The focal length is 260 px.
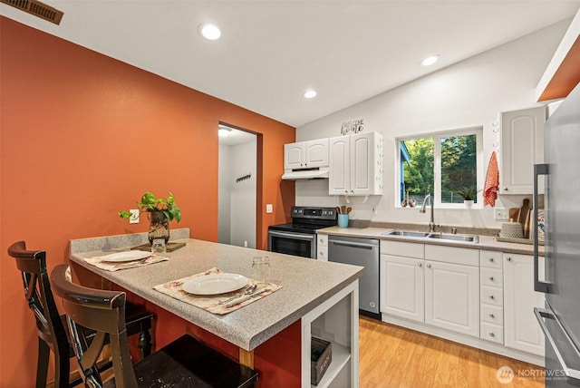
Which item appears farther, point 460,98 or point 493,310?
point 460,98

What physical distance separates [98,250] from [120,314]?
1590 mm

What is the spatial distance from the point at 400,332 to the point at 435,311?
1.31ft

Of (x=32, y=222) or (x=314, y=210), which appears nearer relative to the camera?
(x=32, y=222)

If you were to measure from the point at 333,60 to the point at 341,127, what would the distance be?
4.12ft

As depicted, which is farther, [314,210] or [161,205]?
[314,210]

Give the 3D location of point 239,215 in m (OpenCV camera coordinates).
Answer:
(-0.97, 0.41, 4.97)

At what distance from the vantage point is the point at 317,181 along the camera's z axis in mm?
3850

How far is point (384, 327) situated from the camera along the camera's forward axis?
2.60m

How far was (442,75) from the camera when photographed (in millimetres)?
2934

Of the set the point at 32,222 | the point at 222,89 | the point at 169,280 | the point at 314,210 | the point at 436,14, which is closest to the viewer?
the point at 169,280

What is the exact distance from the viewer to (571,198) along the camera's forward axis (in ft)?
3.00

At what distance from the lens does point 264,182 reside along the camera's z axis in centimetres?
351

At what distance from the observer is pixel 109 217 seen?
200cm

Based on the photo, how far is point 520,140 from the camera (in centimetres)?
226

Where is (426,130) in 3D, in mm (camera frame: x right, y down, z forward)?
(1605, -752, 3033)

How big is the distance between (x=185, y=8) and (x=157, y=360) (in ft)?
6.55

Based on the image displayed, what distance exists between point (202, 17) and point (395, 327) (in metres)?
3.16

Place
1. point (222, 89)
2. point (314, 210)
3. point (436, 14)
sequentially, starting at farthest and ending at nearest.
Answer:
point (314, 210) → point (222, 89) → point (436, 14)

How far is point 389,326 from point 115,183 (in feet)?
9.33

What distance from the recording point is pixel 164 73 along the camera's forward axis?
2.32 m

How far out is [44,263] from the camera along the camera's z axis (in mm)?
1023

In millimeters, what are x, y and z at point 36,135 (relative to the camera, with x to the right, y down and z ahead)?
(-1651, -381, 1681)
